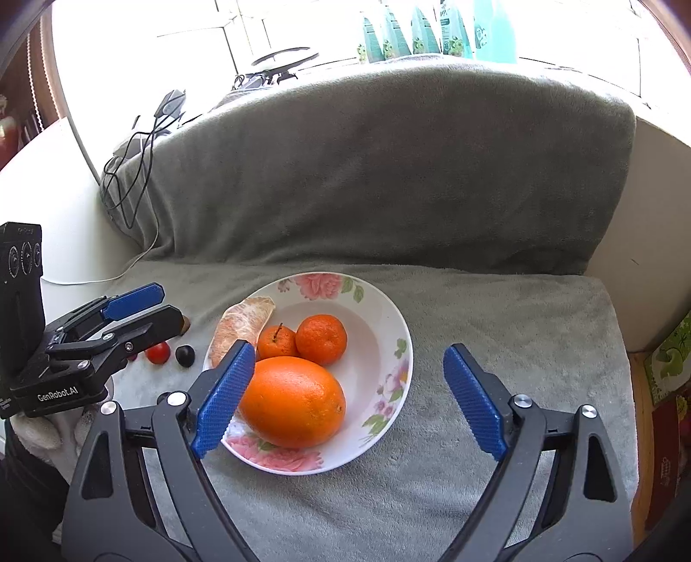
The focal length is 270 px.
When the white floral plate at 402,342 and the spot at pixel 363,63 are compared by camera distance, the farther is the spot at pixel 363,63.
The distance separating the blanket-covered backrest at 389,173 and the cherry tomato at 158,352 is roughly 31.7 cm.
The cherry tomato at 158,352 has a depth from the camera of 24.3 cm.
Of the spot at pixel 205,242 and the blanket-covered backrest at 389,173, the camera is farther from the spot at pixel 205,242.
distance from the spot at pixel 337,460 to the peeled pomelo segment at 242,322 is roughly 13.7 cm
The range offset of the spot at pixel 476,299 beyond the spot at pixel 337,460 is 9.0 cm.
